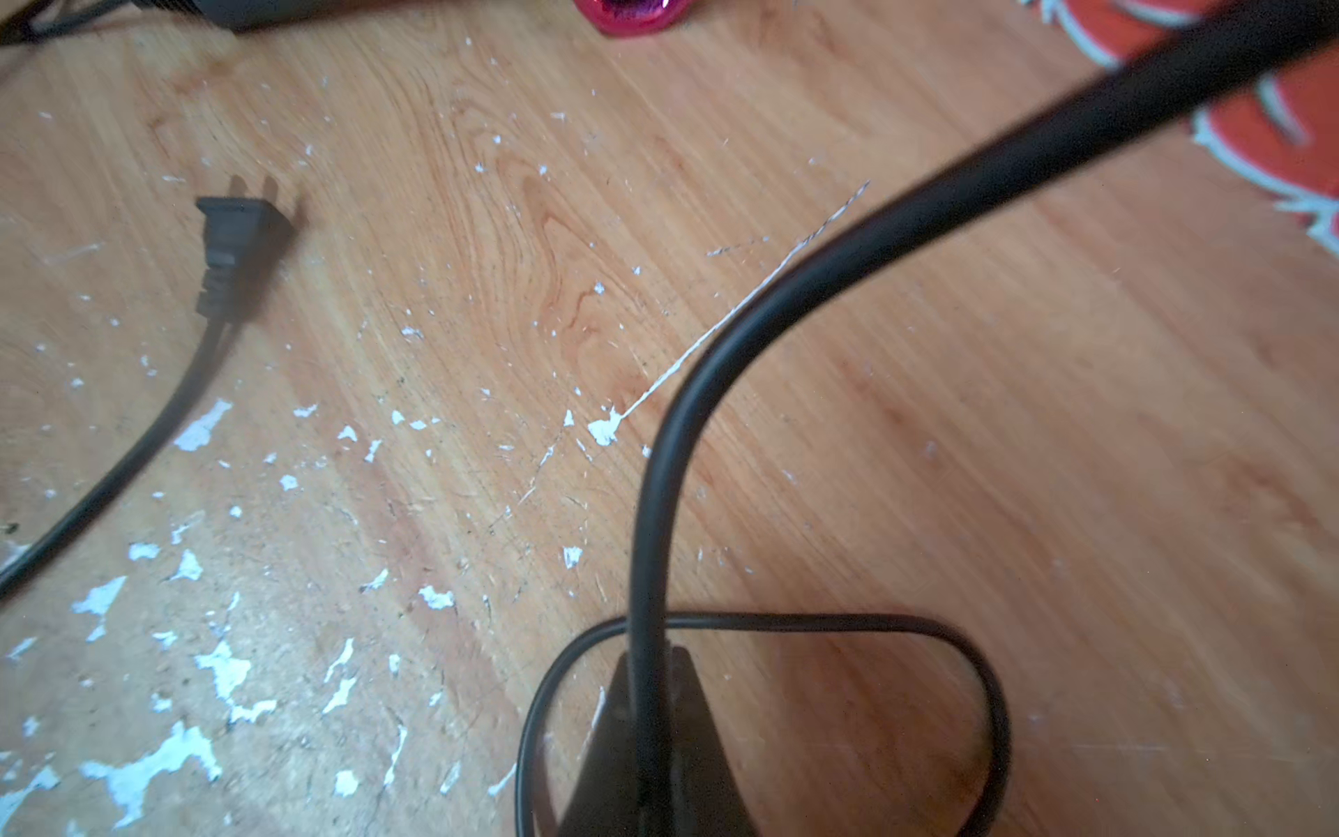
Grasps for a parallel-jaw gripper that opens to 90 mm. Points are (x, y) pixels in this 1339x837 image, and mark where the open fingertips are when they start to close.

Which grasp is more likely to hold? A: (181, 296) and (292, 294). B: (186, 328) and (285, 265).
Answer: A

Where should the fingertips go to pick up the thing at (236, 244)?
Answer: [[186, 292], [289, 289]]

